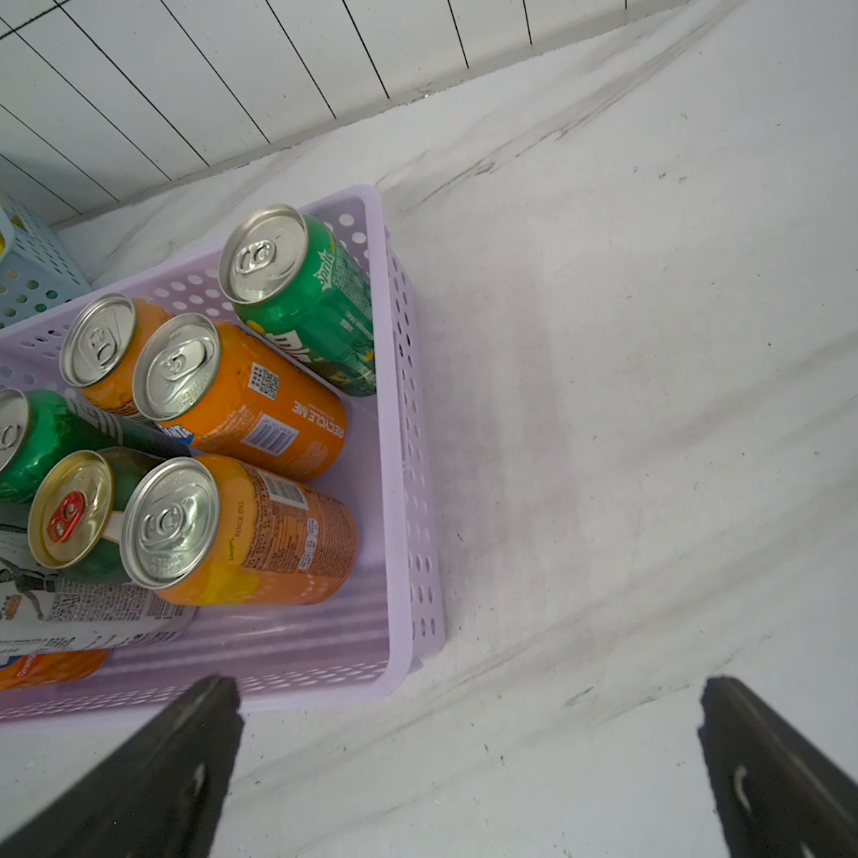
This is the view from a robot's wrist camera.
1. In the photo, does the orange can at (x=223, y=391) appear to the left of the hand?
yes
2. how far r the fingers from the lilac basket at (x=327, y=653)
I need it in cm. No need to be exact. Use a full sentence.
From the end effector fingertips to the lilac basket at (x=327, y=653) it is 23 centimeters.
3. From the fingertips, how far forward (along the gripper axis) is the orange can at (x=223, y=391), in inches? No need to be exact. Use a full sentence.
Looking down the gripper's axis, the fingertips are behind the orange can at (x=223, y=391) by 6 inches.
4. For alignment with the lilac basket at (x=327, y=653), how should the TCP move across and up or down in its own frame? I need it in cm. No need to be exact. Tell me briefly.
Go 9 centimeters to the left and 16 centimeters down.
